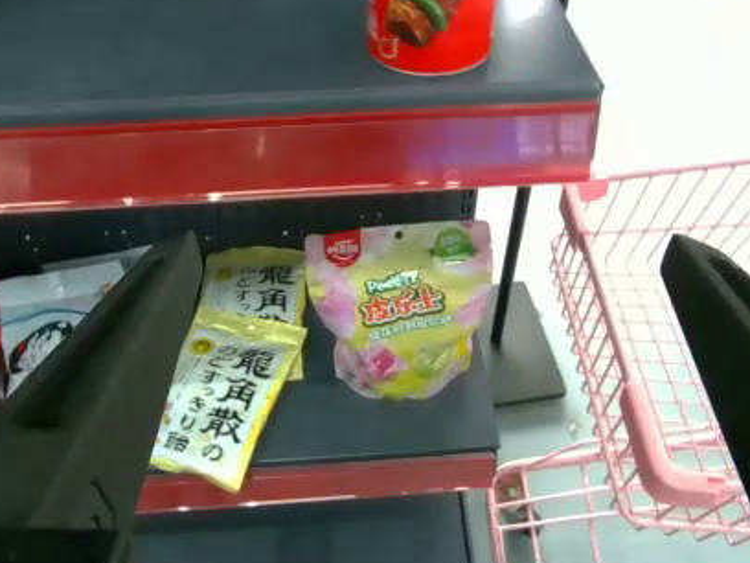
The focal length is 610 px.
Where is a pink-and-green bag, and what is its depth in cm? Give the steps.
Location: (412, 311)
Endpoints: (320, 320), (487, 305)
Span in the image = √((487 - 320)² + (320 - 305)²) = 168 px
Actual span ≈ 15.7 cm
Depth = focal length · actual span / span in the image = 610 · 15.7 / 168 = 57.0 cm
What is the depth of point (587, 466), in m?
1.107
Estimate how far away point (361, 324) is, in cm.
56.4
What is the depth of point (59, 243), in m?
0.747
